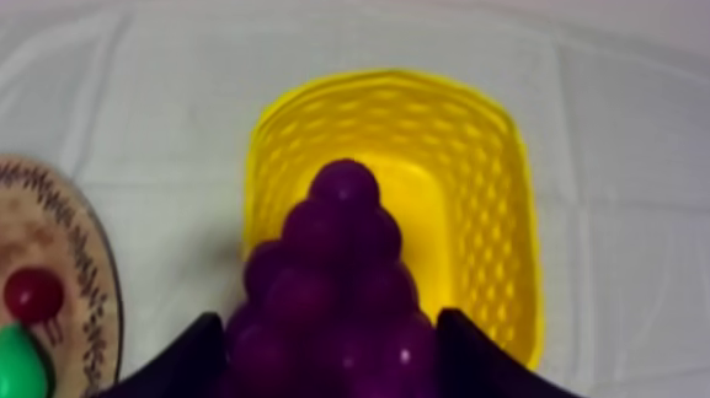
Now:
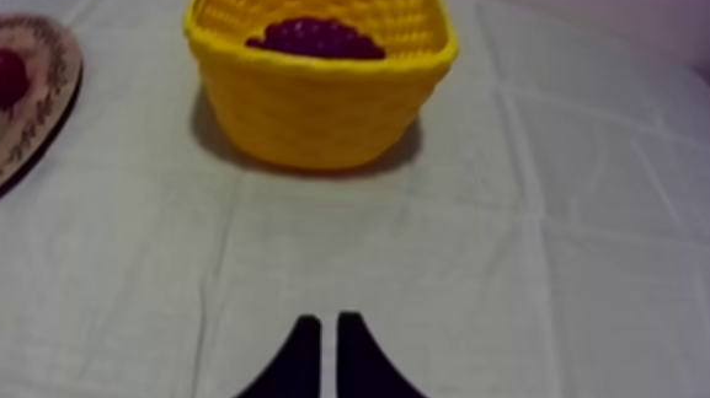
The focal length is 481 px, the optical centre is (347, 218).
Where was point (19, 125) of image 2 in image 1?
[76, 360]
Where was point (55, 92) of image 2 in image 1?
[99, 313]
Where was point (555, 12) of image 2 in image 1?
[648, 43]
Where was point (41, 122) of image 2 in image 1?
[101, 360]
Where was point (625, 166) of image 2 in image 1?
[685, 299]
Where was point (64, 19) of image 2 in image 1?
[64, 155]
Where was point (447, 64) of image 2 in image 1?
hidden
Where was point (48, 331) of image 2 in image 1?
out of view
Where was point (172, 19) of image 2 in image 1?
[196, 151]
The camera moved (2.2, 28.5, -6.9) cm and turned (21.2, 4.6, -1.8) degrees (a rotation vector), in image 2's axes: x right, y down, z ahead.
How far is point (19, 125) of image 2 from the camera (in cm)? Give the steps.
In image 1: (76, 360)
Lens distortion: too large to triangulate
Depth by eye ≈ 31.4 cm
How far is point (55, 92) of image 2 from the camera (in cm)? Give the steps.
In image 1: (99, 313)
Lens distortion: too large to triangulate
Depth by eye ≈ 33.7 cm
